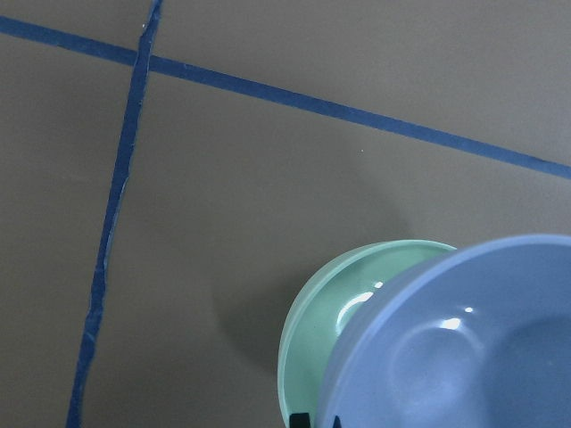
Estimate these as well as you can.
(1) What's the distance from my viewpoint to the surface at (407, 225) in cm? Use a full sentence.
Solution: From the lens, the surface at (407, 225) is about 30.2 cm away.
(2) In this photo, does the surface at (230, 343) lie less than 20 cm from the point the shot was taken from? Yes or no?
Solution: No.
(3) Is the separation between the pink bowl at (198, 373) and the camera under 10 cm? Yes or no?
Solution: I can't find the pink bowl in this picture.
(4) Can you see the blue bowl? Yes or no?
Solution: Yes.
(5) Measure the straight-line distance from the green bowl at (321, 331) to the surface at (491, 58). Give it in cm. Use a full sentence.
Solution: From the green bowl at (321, 331) to the surface at (491, 58) it is 23.2 cm.
